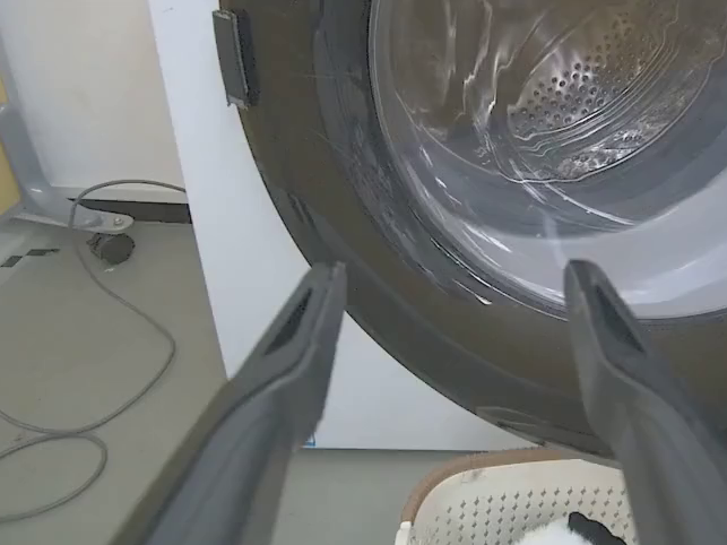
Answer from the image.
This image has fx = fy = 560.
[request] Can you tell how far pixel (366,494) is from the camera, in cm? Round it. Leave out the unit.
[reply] 64
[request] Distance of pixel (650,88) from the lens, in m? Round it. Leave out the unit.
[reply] 0.41
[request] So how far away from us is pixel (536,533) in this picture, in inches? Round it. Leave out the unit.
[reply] 19
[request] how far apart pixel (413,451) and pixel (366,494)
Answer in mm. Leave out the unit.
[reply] 73
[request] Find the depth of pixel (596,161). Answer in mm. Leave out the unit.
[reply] 455
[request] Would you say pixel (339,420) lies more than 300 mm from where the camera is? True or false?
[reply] True
